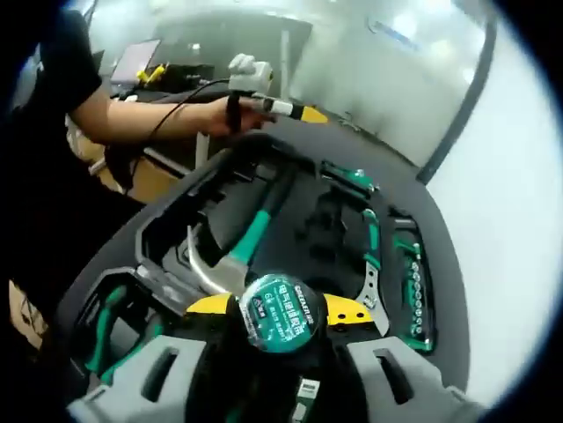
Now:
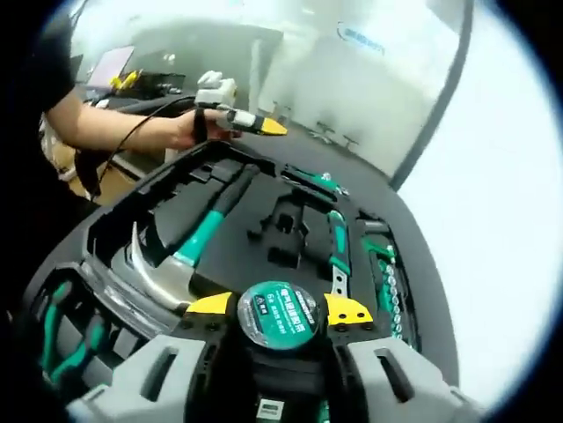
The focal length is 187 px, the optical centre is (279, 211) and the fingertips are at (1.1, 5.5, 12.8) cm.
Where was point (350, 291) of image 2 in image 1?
[380, 285]
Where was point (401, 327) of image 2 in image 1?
[421, 320]
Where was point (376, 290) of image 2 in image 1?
[402, 285]
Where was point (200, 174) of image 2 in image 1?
[244, 173]
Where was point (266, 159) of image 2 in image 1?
[307, 158]
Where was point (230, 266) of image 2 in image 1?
[280, 264]
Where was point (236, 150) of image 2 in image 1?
[278, 149]
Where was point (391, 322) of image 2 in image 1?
[413, 315]
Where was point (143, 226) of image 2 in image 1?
[194, 227]
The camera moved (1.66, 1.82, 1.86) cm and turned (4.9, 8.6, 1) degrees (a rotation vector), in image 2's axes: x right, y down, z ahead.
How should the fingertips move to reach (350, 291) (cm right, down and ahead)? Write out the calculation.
Match in image 1: (380, 285)
Lens distortion: too large to triangulate
Estimated depth ≈ 16.8 cm
Right of the camera ≈ 7.2 cm
Down from the camera ≈ 8.1 cm
Offset = (right, down, depth) - fingertips = (7.2, 8.1, 16.8) - (1.1, 5.5, 12.8) = (6.1, 2.6, 4.0) cm
If I closed now, would that point be between the fingertips? no
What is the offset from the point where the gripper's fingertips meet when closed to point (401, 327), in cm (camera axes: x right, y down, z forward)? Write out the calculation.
Match in image 1: (421, 320)
Lens distortion: too large to triangulate
Estimated depth ≈ 15.0 cm
Right of the camera ≈ 14.1 cm
Down from the camera ≈ 13.5 cm
Offset = (right, down, depth) - fingertips = (14.1, 13.5, 15.0) - (1.1, 5.5, 12.8) = (13.0, 8.0, 2.2) cm
If I closed now, would that point be between the fingertips? no
